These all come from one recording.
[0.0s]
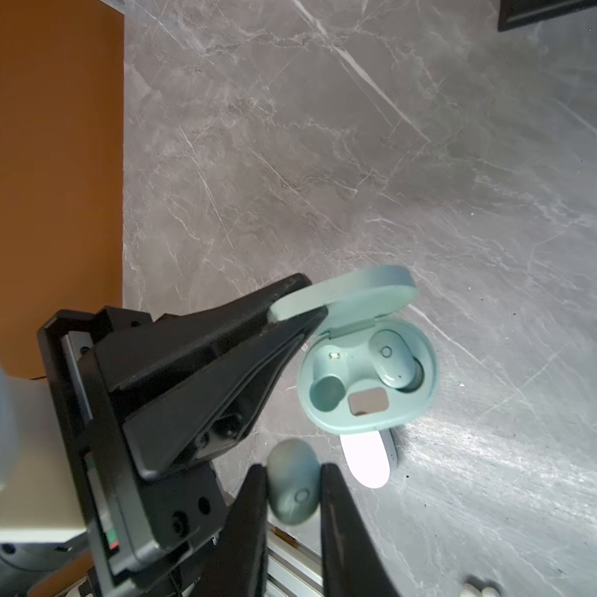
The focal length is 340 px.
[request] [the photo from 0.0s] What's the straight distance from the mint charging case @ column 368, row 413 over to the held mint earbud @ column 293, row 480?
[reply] about 5.6 cm
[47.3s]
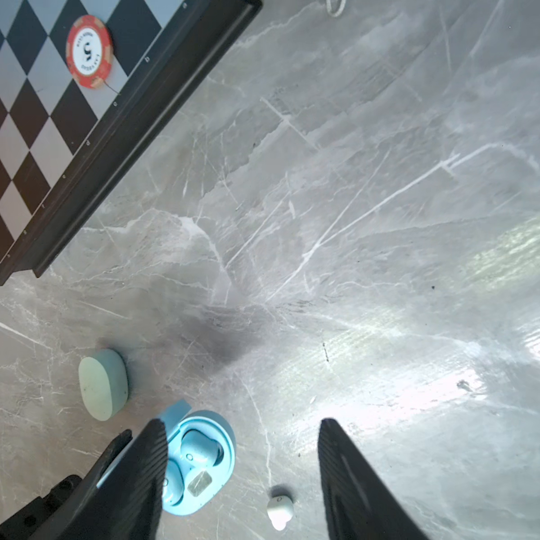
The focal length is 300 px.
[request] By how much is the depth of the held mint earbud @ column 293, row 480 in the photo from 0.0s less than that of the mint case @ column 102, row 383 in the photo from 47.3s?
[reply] 18.7 cm
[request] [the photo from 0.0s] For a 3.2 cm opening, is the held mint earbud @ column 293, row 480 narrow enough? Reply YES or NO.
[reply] YES
